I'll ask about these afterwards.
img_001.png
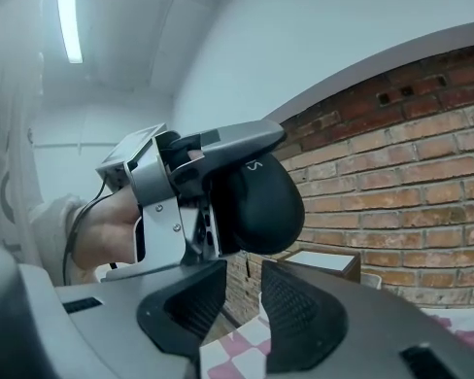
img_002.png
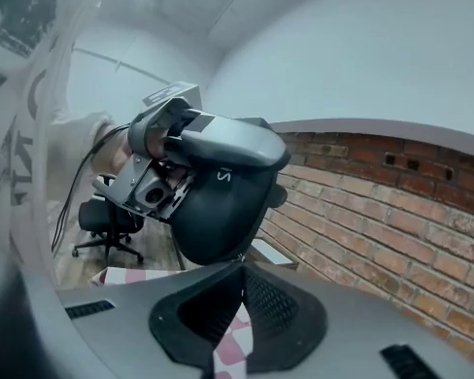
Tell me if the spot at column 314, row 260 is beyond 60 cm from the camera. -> nope
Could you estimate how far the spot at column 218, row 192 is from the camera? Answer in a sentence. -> Measured from the camera, the spot at column 218, row 192 is 10.4 cm away.
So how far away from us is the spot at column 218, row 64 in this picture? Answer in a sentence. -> The camera is separated from the spot at column 218, row 64 by 205.4 cm.
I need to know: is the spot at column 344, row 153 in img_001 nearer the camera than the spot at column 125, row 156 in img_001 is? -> nope
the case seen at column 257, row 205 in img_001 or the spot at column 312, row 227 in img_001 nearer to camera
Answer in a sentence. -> Of the spot at column 312, row 227 in img_001 and the case seen at column 257, row 205 in img_001, the one nearer the lens is the case seen at column 257, row 205 in img_001.
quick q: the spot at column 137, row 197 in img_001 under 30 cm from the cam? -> yep
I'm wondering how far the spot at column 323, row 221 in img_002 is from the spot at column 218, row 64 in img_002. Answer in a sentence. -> A straight line from the spot at column 218, row 64 in img_002 to the spot at column 323, row 221 in img_002 would be 279.7 cm long.
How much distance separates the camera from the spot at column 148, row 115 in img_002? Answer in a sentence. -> Looking through the camera, the spot at column 148, row 115 in img_002 is about 11.8 cm away.
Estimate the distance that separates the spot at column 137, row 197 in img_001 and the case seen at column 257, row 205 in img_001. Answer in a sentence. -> The case seen at column 257, row 205 in img_001 lies at a distance from the spot at column 137, row 197 in img_001 of about 10.4 cm.
